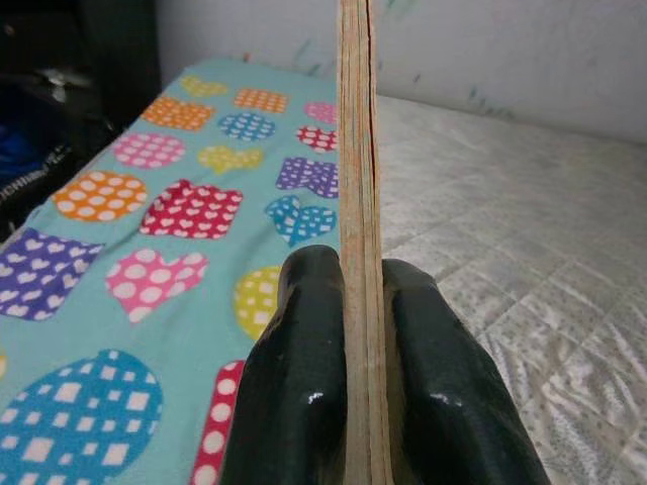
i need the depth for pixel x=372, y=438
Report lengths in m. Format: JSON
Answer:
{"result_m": 0.070}
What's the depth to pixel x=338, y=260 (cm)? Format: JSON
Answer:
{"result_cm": 9.5}
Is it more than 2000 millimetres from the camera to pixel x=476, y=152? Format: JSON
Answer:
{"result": false}
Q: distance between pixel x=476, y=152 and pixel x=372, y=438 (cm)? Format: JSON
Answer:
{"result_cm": 108.4}
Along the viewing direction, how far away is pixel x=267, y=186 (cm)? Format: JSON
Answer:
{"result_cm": 74.1}
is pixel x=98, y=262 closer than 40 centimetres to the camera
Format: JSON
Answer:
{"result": false}
